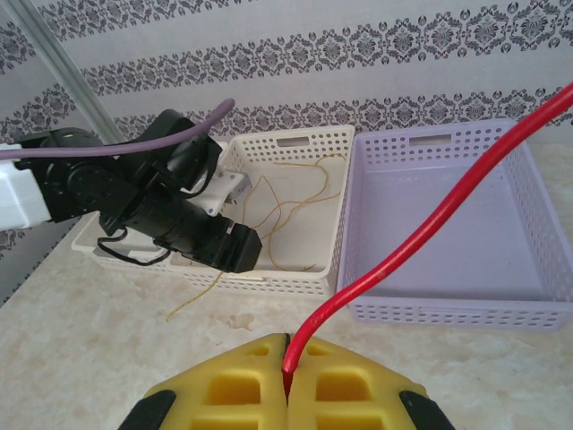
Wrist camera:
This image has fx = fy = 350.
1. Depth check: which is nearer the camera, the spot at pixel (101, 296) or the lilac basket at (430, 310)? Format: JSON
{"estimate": "lilac basket at (430, 310)"}
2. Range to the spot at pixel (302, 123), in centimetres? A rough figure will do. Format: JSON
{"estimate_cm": 75}
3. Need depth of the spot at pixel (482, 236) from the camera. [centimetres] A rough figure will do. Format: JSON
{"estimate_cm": 51}
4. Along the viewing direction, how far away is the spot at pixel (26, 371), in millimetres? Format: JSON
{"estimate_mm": 562}
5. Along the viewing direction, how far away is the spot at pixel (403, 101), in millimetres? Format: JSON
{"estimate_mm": 641}
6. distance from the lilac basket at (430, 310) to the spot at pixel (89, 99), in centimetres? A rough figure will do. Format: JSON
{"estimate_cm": 90}
